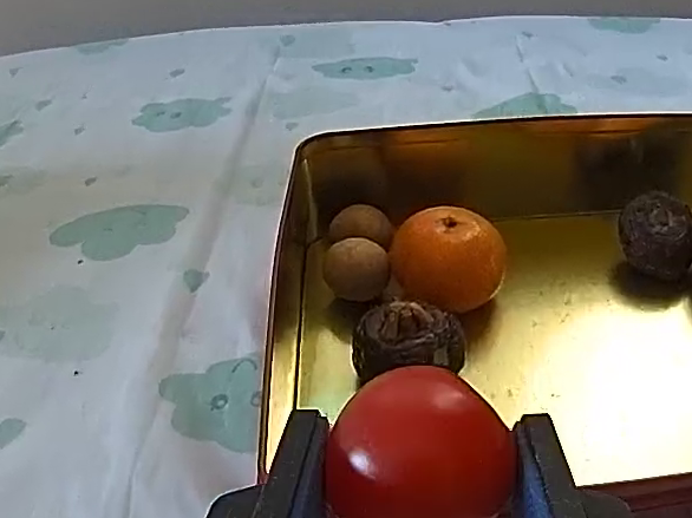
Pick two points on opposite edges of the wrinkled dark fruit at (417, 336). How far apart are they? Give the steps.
True size ≈ 3.7 cm
Edge pixels: (353, 346), (464, 330)
Size in the image = √((464 - 353)² + (346 - 330)²) = 112 px
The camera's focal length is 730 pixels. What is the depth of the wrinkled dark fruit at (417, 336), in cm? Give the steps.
Depth = focal length · true size / size in the image = 730 · 3.7 / 112 = 24.1 cm
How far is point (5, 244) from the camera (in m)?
0.325
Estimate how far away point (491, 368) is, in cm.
25.2
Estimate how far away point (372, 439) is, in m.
0.108
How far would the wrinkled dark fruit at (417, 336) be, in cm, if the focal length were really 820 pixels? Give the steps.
Depth = focal length · true size / size in the image = 820 · 3.7 / 112 = 27.1 cm
